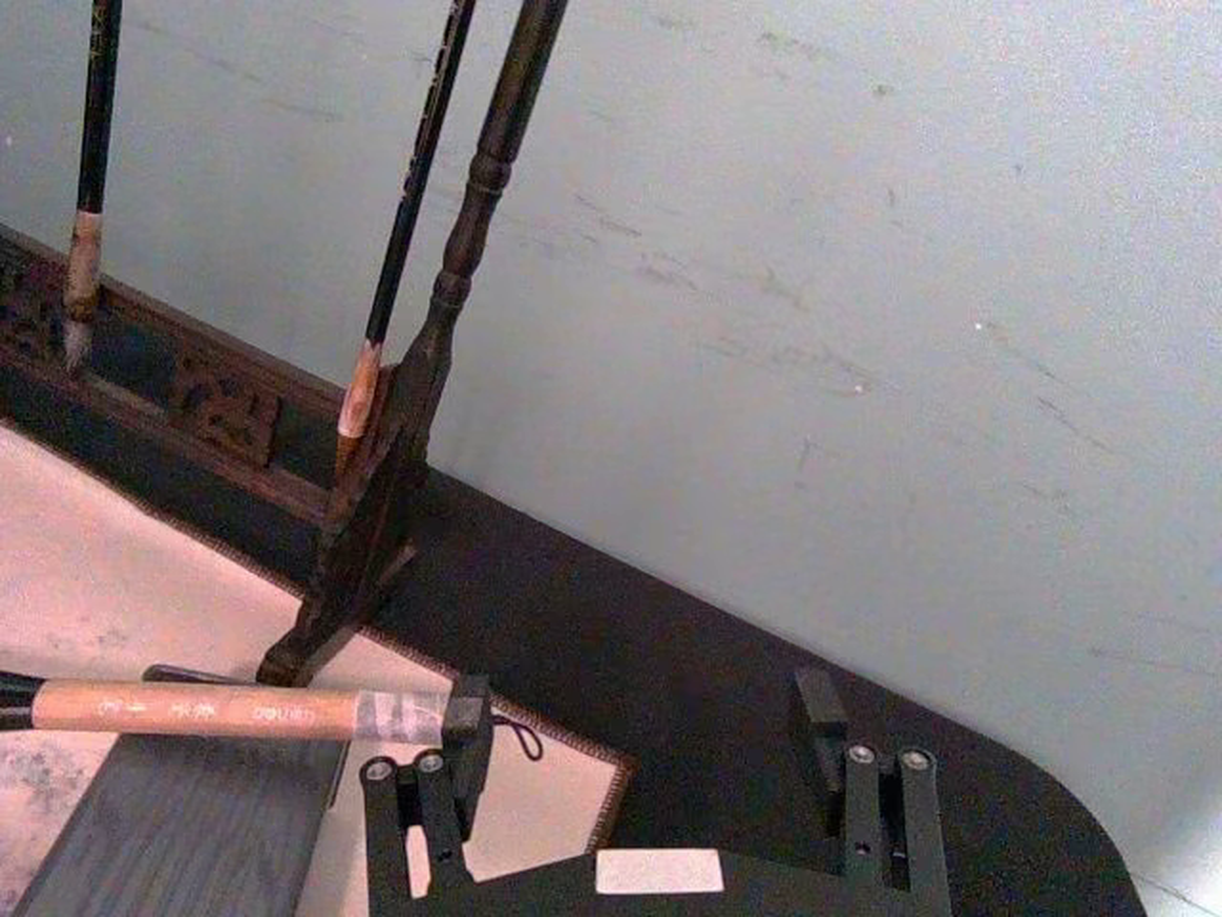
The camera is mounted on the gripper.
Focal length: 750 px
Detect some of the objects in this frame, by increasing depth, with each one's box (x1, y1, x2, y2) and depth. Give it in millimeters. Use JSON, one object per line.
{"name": "wooden handle brush", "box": [0, 672, 449, 745], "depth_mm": 198}
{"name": "wooden handle brush", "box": [336, 0, 475, 478], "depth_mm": 270}
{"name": "wooden handle brush", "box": [63, 0, 122, 373], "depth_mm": 285}
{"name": "beige felt mat", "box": [0, 426, 630, 917], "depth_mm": 300}
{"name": "dark wooden brush stand", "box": [0, 0, 565, 684], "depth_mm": 300}

